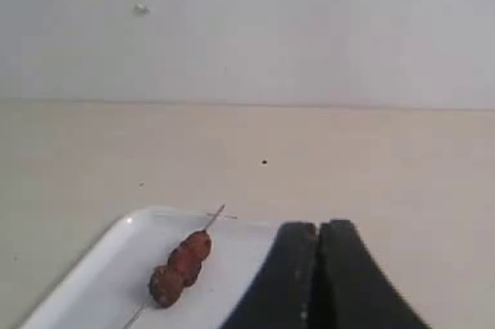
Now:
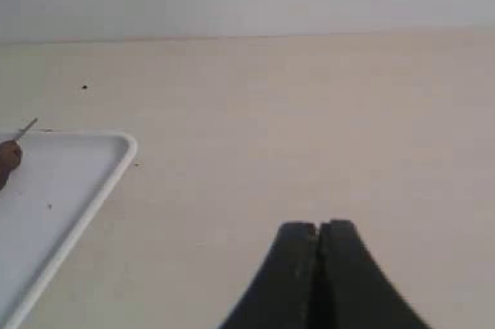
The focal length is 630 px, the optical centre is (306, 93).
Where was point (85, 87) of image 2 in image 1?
[264, 162]
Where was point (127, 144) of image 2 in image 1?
hidden
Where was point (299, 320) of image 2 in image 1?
on the gripper
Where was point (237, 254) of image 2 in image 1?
out of view
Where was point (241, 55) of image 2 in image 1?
[419, 134]
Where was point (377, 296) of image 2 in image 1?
on the gripper
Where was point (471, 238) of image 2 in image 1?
out of view
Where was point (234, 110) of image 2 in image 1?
[415, 207]
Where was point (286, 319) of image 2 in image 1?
on the gripper
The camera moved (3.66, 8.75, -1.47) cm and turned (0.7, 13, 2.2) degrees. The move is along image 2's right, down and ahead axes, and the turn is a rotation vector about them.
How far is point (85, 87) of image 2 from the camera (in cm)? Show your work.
In image 1: (264, 162)
Lens distortion: small
With the camera's turn undone = (264, 162) rotated by (-0.7, -13, -2.2) degrees = (119, 177)
Disparity in y = 177 - 87 = 90 px
Pixels from centre = 177 - 93 = 84 px
Depth = (focal length * move down - pixels from centre * move ahead) / disparity = (630 * 8.75 - 84 * (-1.47)) / 90 = (5512.5 - (-123.48)) / 90 = 5635.98 / 90 = 62.6 cm
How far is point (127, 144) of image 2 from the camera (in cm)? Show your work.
In image 1: hidden, so can't triangulate
Estimated depth ~ 50.9 cm
